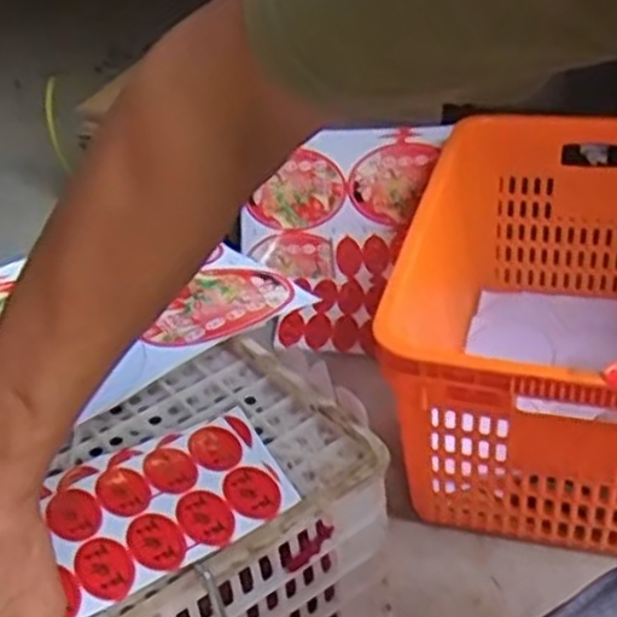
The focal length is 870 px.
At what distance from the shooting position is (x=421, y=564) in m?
0.929

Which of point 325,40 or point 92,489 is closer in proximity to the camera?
point 325,40

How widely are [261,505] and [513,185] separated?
0.762 m

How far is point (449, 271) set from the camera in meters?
1.298

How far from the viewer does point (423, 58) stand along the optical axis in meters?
0.339

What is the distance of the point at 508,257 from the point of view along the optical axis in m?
1.301

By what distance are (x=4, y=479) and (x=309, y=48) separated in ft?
0.888

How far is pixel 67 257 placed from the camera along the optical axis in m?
0.417

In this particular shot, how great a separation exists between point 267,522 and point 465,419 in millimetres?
280

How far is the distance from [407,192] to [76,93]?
151.1 centimetres

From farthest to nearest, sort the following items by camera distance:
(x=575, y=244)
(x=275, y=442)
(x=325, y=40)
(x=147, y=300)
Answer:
(x=575, y=244)
(x=275, y=442)
(x=147, y=300)
(x=325, y=40)

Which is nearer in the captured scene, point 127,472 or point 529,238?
point 127,472

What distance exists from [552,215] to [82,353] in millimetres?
950

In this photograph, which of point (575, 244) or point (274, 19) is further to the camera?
point (575, 244)

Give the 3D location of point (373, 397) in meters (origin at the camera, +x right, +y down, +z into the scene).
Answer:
(0.092, 0.127, 1.215)

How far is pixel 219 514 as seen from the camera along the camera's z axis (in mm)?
634

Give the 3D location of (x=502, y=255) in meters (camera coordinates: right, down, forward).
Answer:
(0.292, -0.079, 1.301)

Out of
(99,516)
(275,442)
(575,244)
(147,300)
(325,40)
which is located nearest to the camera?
(325,40)

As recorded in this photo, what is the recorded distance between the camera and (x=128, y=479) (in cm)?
66.5

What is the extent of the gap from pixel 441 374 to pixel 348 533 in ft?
0.608

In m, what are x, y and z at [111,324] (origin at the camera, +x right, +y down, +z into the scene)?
(-0.099, 0.008, 0.441)

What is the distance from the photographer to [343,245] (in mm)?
1284

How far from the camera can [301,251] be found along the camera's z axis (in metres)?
1.328
